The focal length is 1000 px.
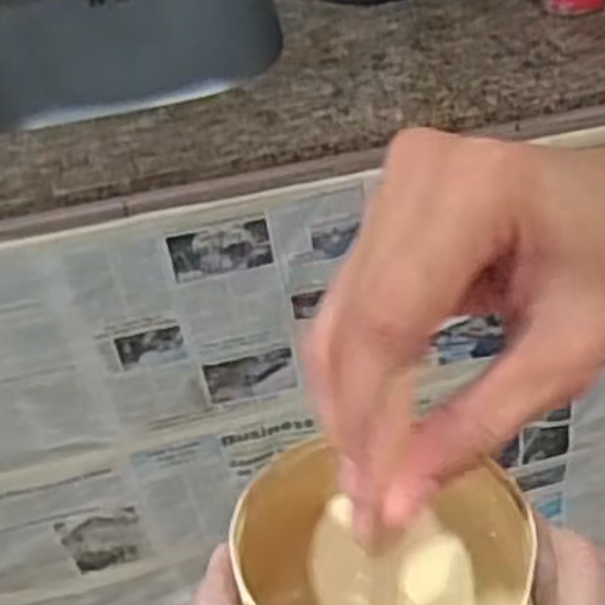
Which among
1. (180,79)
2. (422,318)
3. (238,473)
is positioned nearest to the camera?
(422,318)

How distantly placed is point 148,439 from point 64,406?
103 millimetres

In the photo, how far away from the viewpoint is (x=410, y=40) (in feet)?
3.332

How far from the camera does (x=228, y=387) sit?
1106 mm

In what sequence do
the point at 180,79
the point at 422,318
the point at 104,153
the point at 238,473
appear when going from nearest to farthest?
the point at 422,318 < the point at 104,153 < the point at 238,473 < the point at 180,79

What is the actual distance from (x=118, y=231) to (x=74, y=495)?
0.384 metres

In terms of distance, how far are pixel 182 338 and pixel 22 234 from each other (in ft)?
0.656

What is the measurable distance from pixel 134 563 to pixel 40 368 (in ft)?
1.193

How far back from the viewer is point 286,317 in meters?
1.046

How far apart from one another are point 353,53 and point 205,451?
1.564 ft

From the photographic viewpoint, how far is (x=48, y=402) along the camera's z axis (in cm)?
107.1

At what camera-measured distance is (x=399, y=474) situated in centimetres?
24.0

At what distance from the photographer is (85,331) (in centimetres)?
101.7

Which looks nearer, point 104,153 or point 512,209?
point 512,209

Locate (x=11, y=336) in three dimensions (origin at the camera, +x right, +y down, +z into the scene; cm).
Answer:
(-28.3, 3.4, 100.9)

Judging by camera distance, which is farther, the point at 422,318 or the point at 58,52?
the point at 58,52

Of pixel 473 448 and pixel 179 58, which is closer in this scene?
pixel 473 448

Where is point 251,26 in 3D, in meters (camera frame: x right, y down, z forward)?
(-0.061, -0.344, 1.260)

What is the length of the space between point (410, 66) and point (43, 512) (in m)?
0.662

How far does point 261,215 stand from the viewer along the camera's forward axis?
962 mm

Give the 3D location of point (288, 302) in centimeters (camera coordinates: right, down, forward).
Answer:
(-1.2, 0.0, 103.3)

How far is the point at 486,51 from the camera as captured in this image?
3.274 feet

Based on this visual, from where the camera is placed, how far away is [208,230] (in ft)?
3.160
